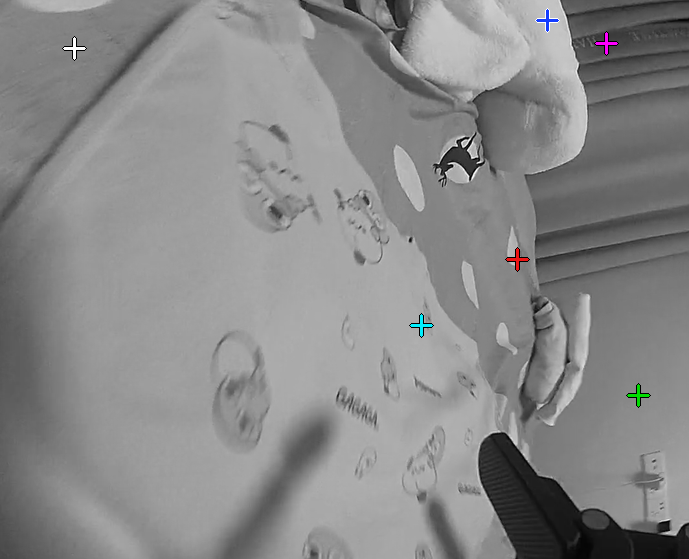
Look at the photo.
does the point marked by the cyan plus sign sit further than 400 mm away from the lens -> No.
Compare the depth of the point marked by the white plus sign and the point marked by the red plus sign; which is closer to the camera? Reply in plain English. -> Pretty sure it's the point marked by the white plus sign.
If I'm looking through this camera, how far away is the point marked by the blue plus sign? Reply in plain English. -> It's about 386 mm away.
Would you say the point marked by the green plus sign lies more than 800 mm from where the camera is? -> Yes.
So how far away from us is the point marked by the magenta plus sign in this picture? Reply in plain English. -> Somewhere near 870 mm.
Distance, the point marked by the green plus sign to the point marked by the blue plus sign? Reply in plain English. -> About 1328 mm apart.
